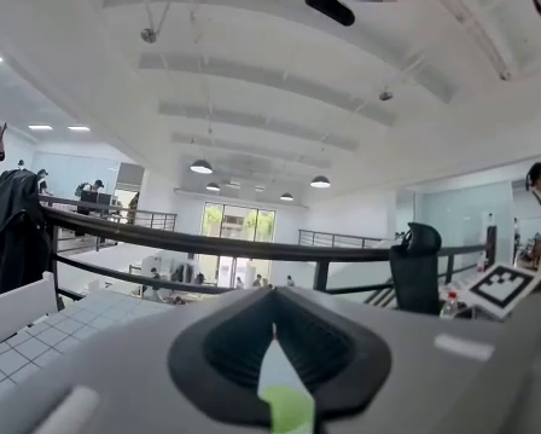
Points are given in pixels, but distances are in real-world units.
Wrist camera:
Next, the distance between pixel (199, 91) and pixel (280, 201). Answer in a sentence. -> The distance of pixel (199, 91) from pixel (280, 201) is about 350 cm.
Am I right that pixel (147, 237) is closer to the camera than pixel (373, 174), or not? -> yes
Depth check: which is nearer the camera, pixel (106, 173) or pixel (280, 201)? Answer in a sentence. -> Weighing pixel (106, 173) against pixel (280, 201) for camera distance, the nearer is pixel (106, 173).
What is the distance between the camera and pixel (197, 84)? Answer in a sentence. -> Pixel (197, 84) has a depth from the camera of 230 cm.
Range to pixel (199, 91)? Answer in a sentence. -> Pixel (199, 91) sits 247 cm from the camera.
